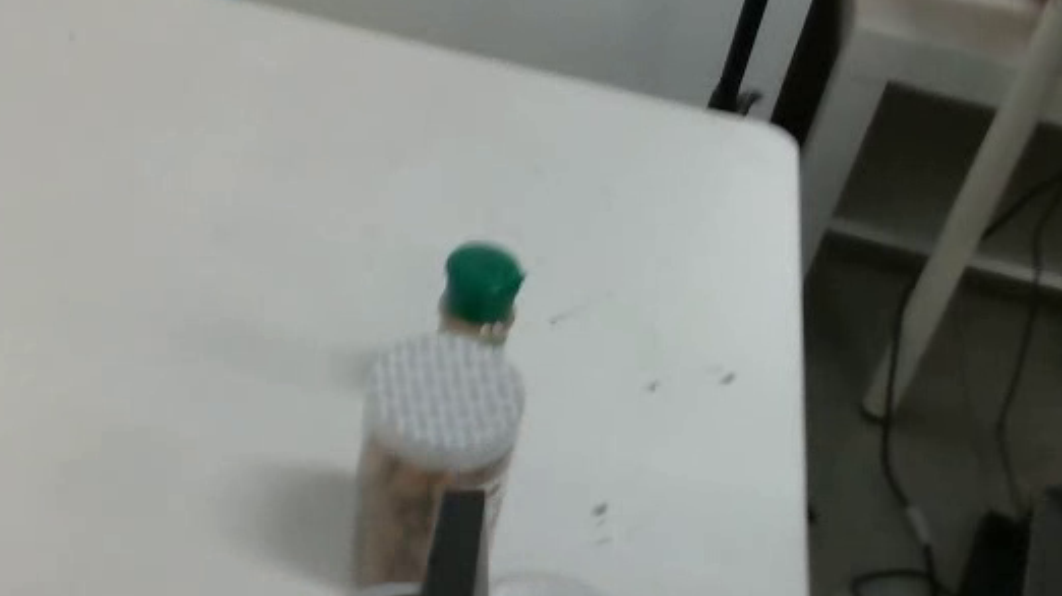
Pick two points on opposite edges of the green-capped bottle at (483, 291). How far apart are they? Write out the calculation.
Physical span ≈ 3.2 cm
Edges: (447, 283), (512, 298)
Span in the image = √((512 - 447)² + (298 - 283)²) = 67 px
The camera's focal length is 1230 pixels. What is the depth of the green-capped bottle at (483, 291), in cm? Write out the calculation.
Depth = focal length · physical span / span in the image = 1230 · 3.2 / 67 = 58.7 cm
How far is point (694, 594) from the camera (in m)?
0.60
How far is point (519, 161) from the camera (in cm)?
82.9
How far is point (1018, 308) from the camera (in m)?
1.76
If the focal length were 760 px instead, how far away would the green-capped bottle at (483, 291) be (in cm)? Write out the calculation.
Depth = focal length · physical span / span in the image = 760 · 3.2 / 67 = 36.3 cm
